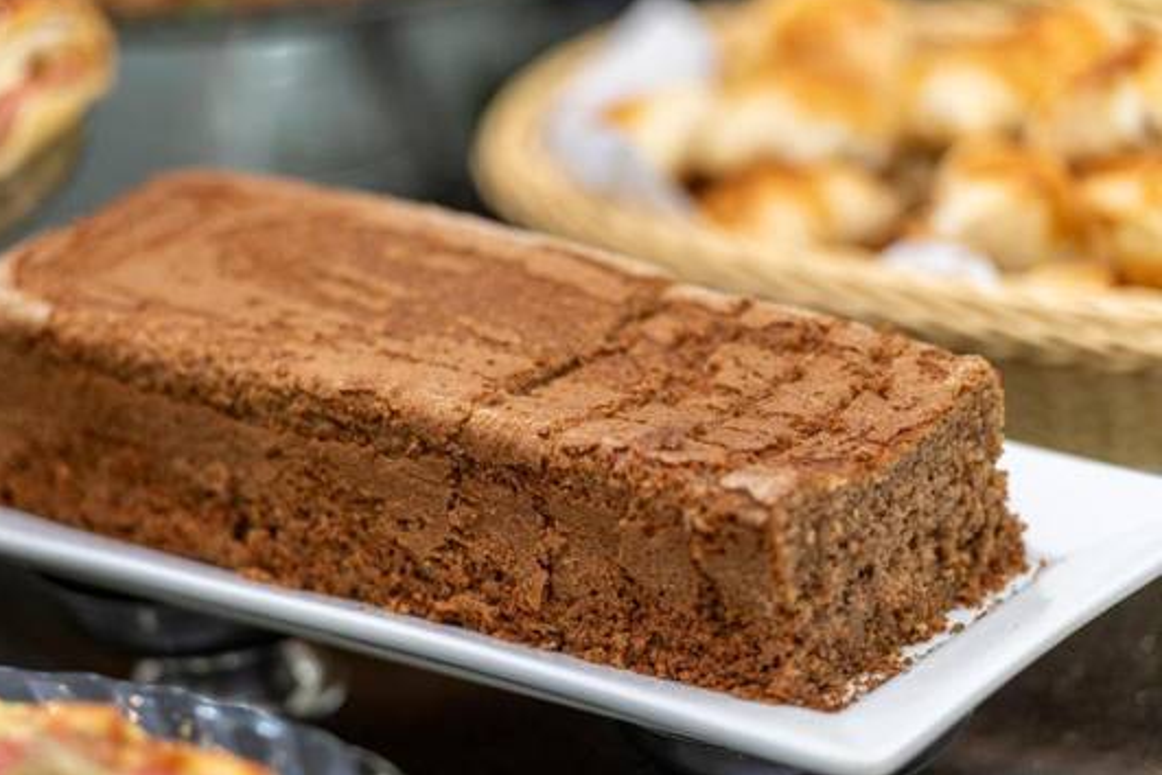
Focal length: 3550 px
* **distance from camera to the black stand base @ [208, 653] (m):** 0.876
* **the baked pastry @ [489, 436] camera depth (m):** 0.790
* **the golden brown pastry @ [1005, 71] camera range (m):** 1.069
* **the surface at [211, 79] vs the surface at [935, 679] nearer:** surface at [935, 679]
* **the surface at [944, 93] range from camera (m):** 1.067
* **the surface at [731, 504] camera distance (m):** 0.751
